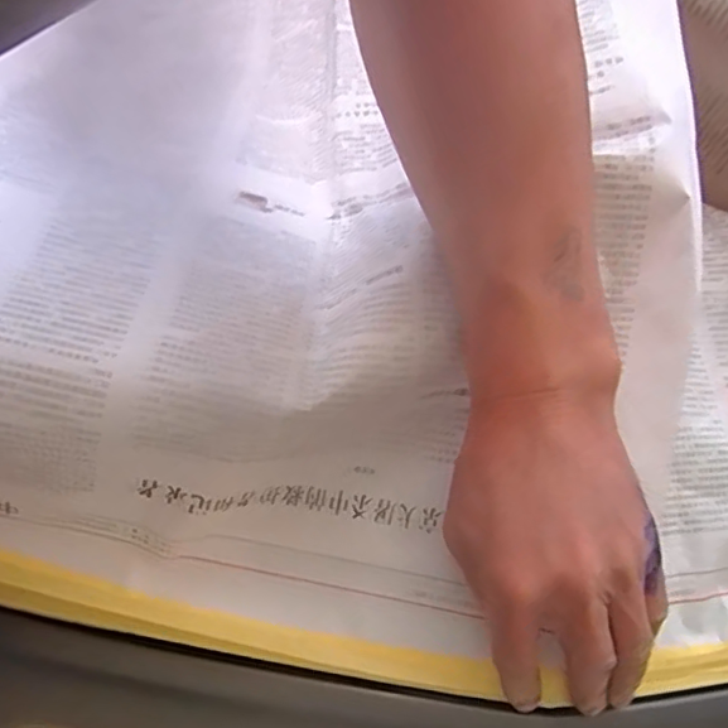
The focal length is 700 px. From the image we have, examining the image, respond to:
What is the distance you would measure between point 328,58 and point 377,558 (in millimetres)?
305

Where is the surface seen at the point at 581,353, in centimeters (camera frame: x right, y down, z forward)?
(8.7, -0.3, 28.1)

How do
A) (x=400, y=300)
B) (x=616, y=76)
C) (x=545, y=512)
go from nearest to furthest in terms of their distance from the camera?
1. (x=545, y=512)
2. (x=400, y=300)
3. (x=616, y=76)

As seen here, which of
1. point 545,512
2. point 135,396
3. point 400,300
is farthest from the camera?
point 400,300

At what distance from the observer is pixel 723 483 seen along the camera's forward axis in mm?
352

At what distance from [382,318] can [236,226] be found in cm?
9.9

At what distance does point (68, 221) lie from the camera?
0.339 m

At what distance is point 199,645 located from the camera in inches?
12.94

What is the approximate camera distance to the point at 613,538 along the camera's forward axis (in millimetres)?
267

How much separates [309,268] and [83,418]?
133 millimetres

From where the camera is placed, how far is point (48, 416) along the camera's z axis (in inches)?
11.20

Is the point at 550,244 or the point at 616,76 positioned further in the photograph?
the point at 616,76

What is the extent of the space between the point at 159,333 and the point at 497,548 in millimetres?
165

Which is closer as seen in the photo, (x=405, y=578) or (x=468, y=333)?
(x=468, y=333)

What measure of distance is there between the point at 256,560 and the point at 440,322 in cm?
14.7

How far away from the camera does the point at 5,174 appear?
349 millimetres

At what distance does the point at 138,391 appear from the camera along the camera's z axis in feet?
0.950

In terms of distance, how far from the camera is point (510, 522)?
0.868 ft

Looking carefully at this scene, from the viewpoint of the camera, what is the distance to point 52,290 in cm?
31.0

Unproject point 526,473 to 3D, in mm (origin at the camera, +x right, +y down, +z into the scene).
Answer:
(64, 43, 268)

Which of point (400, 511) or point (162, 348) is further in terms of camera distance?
point (400, 511)

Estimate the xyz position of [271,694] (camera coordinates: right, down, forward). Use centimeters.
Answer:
(-4.4, 15.9, 32.0)

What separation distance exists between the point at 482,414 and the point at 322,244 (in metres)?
0.145
